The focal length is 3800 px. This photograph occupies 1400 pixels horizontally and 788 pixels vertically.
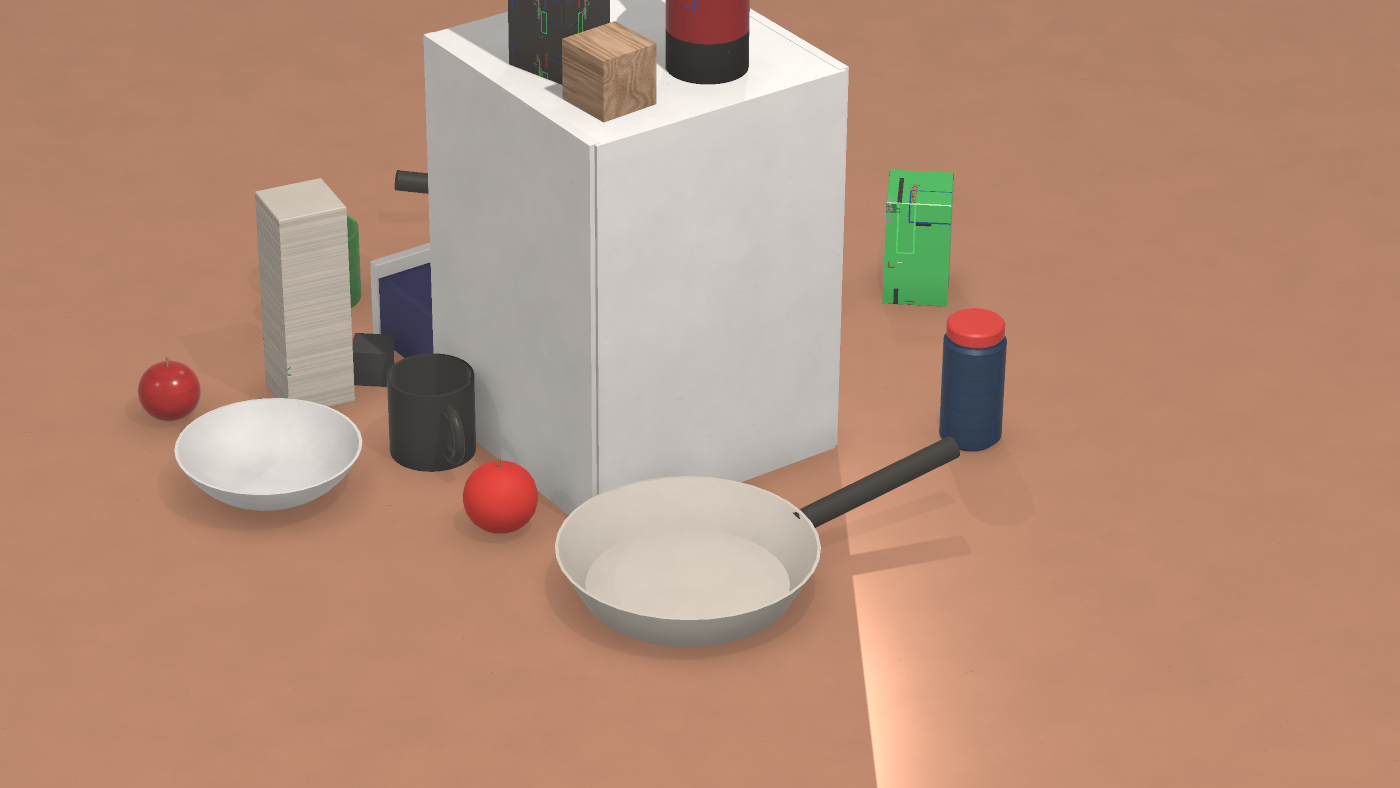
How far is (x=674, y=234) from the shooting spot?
11.216 ft

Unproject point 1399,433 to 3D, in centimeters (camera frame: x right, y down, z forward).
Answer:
(68.0, 3.8, 369.3)

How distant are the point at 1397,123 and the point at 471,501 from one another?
1.33m

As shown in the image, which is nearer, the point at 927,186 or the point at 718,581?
the point at 718,581

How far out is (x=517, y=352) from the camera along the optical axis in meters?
3.54

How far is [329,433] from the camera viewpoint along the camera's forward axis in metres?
3.62

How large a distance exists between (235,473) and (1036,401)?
78.7 cm

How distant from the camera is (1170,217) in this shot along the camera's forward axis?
407.7 centimetres

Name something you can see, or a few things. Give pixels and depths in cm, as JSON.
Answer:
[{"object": "mug", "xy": [431, 412], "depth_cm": 358.3}]

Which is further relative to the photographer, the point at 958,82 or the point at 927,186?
the point at 958,82

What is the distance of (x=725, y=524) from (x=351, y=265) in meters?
0.57

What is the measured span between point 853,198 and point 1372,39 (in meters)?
0.75

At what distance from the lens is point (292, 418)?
3.64 metres

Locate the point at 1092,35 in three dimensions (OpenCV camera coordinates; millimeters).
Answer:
(462, -422, 4472)

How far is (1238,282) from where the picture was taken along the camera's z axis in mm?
3953

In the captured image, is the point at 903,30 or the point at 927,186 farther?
the point at 903,30

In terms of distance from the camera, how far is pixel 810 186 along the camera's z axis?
349.3 centimetres

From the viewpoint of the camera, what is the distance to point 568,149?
335.2 centimetres
